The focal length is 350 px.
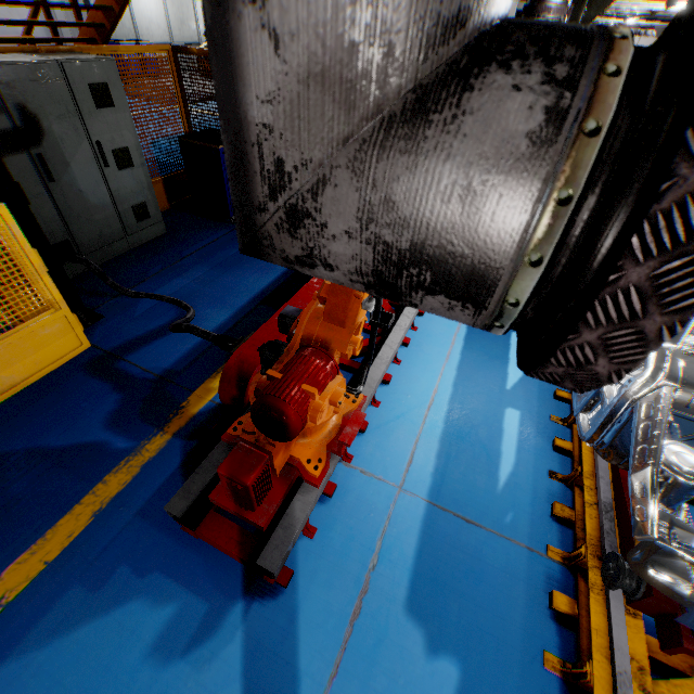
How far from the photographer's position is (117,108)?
14.3 feet

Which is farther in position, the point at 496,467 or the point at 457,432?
the point at 457,432

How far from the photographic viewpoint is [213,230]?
5.82 metres

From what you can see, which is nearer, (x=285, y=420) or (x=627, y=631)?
(x=285, y=420)

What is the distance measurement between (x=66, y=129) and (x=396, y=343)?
14.6ft

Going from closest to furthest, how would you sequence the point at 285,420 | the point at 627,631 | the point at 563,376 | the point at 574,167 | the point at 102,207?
the point at 574,167, the point at 563,376, the point at 285,420, the point at 627,631, the point at 102,207

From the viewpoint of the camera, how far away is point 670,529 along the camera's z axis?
172cm

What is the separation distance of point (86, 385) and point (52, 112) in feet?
10.0

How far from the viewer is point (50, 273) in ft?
11.3

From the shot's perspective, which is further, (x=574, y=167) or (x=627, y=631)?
(x=627, y=631)

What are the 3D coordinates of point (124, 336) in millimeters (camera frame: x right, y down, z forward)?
(-2463, -114, 3836)

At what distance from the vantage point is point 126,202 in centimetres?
486

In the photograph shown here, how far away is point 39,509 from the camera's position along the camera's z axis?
2496mm

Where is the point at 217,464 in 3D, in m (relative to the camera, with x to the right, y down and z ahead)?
(-0.91, 0.82, 2.43)

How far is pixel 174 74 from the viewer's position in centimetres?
558

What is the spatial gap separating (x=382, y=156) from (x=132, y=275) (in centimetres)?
518

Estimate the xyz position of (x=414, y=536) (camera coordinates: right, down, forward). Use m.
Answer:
(0.49, 1.38, 2.53)

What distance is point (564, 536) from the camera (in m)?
2.61

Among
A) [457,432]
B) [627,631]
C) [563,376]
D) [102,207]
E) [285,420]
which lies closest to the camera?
[563,376]

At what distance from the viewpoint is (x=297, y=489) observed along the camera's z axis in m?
2.46

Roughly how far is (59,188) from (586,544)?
6195 millimetres

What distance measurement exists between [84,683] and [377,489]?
2.01m

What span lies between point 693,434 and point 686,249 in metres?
2.62
